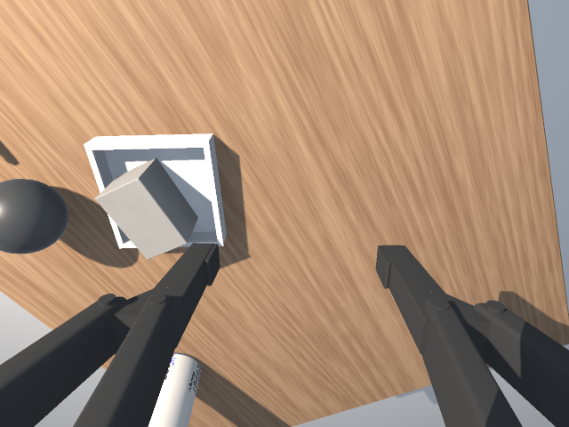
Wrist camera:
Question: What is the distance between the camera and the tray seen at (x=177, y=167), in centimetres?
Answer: 25.7

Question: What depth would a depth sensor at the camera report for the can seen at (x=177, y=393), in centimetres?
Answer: 33.5

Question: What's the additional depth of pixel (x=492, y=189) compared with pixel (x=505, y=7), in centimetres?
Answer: 6.6

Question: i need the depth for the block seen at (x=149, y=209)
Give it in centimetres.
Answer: 23.2

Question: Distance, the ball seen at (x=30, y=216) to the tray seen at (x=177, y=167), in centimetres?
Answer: 10.5

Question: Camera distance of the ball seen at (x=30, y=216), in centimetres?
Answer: 22.9

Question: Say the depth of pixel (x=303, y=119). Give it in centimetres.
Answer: 24.3

